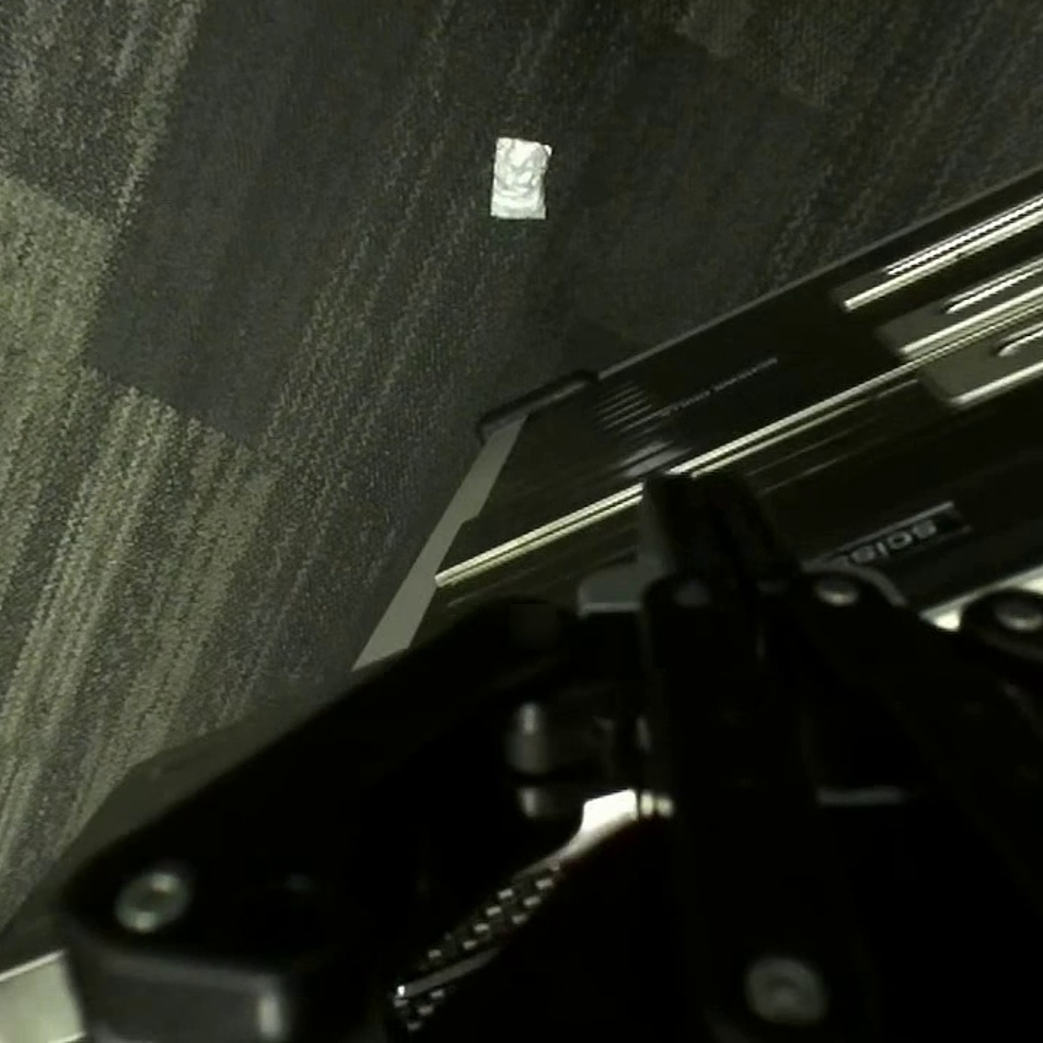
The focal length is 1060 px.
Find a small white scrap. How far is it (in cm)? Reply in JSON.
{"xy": [517, 200], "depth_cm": 90.5}
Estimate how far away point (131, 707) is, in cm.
114.6
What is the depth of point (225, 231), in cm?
94.0
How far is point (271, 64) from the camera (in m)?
0.884
